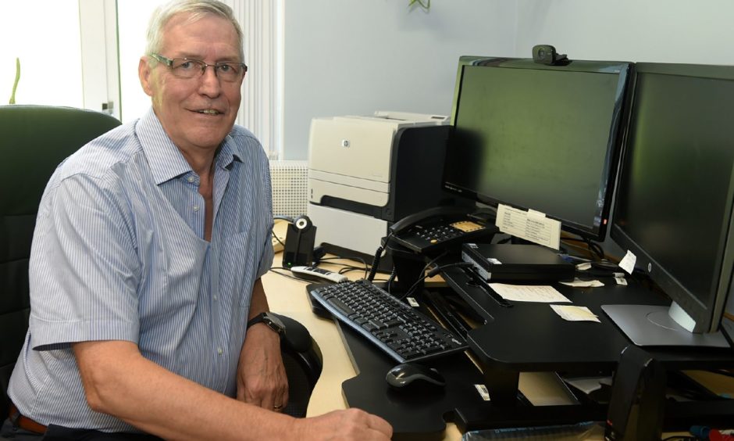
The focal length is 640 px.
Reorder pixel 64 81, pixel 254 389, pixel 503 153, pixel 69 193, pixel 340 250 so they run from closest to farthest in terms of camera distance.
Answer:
pixel 69 193 < pixel 254 389 < pixel 503 153 < pixel 340 250 < pixel 64 81

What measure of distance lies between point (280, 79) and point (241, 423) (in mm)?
1762

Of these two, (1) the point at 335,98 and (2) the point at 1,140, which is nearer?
(2) the point at 1,140

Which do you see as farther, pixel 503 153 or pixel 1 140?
pixel 503 153

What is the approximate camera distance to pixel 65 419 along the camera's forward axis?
3.87 feet

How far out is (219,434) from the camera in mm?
1020

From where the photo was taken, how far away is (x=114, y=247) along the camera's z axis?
1.11 m

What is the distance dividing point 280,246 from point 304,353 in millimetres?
746

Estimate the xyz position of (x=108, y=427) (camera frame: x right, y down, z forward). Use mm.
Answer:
(-474, 378, 1179)

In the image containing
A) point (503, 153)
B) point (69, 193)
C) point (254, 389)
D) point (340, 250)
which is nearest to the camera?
point (69, 193)

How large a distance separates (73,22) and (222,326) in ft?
5.61

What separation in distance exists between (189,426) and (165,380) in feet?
0.27

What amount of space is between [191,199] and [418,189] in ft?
2.66

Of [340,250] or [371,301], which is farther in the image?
[340,250]

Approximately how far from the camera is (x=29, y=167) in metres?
1.27

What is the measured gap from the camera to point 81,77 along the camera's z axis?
251 centimetres

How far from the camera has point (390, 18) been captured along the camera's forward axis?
2539mm

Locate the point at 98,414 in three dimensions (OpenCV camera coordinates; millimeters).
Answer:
(-488, 353, 1172)

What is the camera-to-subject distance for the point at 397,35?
2561 millimetres

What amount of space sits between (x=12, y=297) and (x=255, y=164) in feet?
1.96

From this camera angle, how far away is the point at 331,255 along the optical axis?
78.9 inches

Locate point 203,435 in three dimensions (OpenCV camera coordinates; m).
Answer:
(-0.26, 0.34, 1.03)

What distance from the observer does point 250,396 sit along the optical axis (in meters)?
1.37
